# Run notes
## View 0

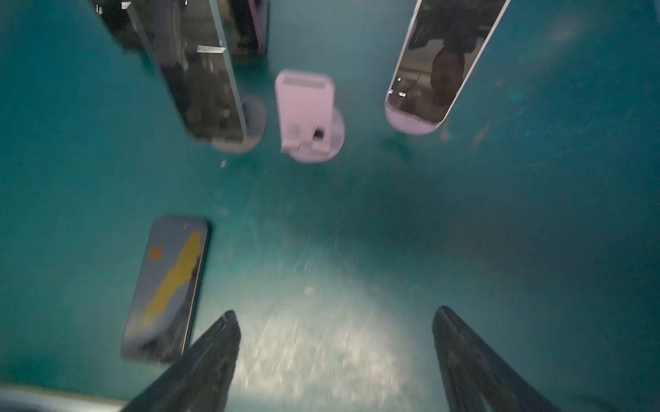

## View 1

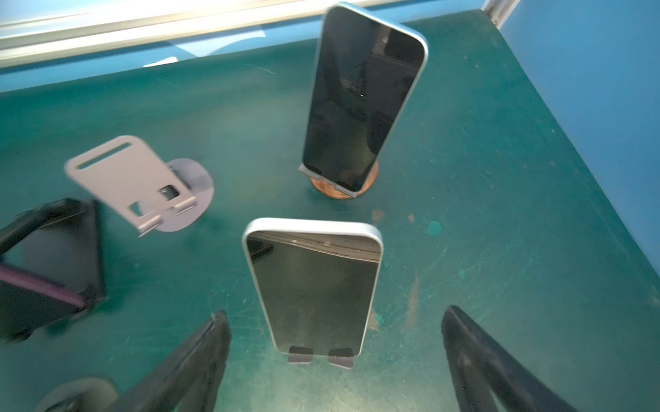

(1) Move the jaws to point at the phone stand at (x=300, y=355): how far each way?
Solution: Left by 2.5 centimeters, then down by 11.6 centimeters
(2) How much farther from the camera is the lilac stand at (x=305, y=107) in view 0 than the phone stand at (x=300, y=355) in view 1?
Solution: 5.2 centimeters
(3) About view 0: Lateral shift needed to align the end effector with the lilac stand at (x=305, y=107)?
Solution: Left by 2.5 centimeters
